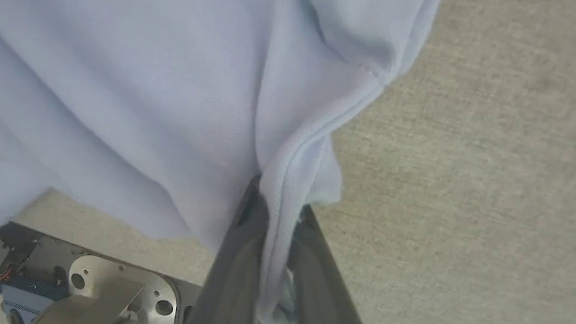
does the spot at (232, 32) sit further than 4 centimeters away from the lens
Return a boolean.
true
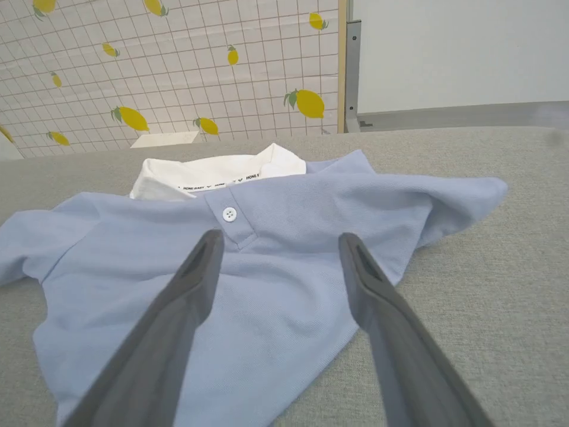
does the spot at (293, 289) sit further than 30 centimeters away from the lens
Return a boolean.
false
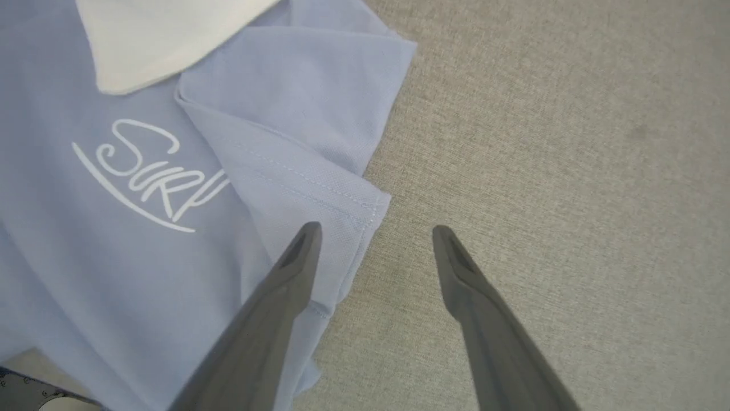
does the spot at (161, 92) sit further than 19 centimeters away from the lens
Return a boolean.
false
